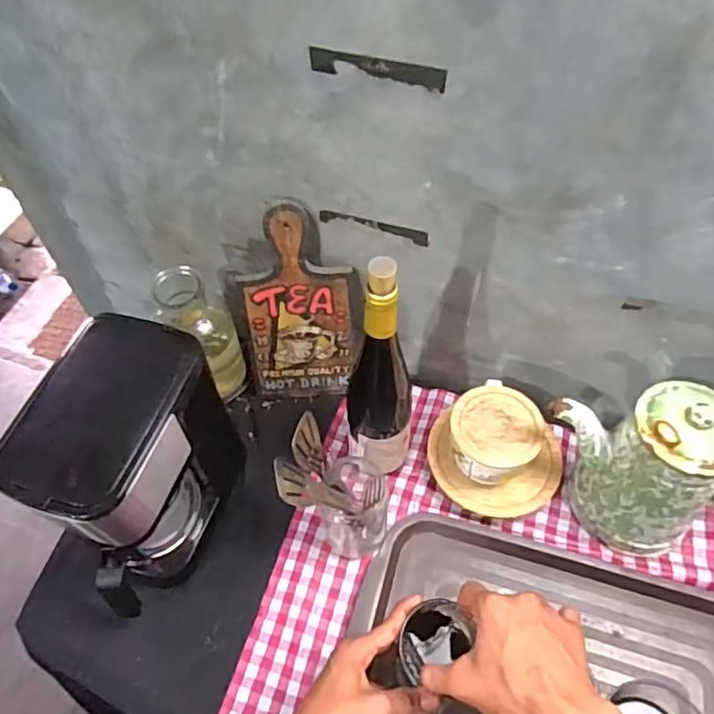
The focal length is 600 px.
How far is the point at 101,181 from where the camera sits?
0.73 metres

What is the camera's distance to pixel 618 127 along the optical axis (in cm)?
47.0

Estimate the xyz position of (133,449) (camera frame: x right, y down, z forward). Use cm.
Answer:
(-19.6, 8.1, 51.4)

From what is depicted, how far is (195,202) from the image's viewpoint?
2.367 ft

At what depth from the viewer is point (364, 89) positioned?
1.696 ft

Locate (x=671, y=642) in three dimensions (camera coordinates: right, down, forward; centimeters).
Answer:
(32.5, 29.5, 65.5)

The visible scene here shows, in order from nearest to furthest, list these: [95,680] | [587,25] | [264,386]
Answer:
[587,25] < [95,680] < [264,386]

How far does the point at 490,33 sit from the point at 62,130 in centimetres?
51.5

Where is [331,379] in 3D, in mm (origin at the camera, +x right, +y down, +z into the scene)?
(-35, 30, 811)

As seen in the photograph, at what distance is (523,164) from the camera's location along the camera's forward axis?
0.53 m

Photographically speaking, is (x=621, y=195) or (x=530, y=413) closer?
(x=621, y=195)

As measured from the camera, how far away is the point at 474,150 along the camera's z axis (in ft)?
1.74

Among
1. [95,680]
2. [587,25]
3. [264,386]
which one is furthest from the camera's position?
[264,386]

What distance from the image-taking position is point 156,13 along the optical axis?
1.696 ft

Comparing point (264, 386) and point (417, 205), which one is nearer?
point (417, 205)

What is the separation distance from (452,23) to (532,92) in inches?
3.23

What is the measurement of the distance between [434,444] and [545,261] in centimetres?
26.5

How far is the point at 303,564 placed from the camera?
27.79 inches

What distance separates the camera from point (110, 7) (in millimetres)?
527

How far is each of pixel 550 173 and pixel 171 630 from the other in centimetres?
61.6

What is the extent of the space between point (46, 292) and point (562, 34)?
7.099 feet

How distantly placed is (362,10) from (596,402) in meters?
0.54

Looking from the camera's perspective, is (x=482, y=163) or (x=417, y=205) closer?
(x=482, y=163)
